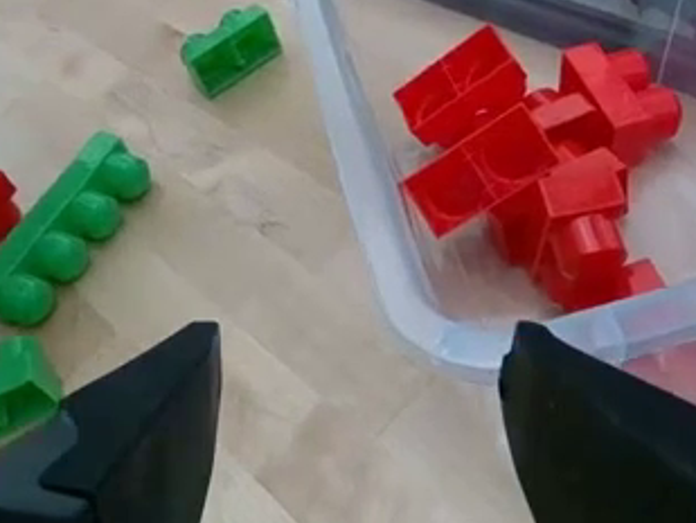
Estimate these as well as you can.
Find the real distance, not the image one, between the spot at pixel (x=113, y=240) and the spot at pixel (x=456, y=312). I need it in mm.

213mm.

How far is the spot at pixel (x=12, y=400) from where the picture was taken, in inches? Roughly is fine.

14in.

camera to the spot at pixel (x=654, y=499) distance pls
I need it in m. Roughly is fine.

0.07m.

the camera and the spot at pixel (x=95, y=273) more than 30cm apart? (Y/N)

Y.

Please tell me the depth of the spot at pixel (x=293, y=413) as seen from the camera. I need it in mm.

341mm.

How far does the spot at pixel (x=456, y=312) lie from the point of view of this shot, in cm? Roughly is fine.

35cm.

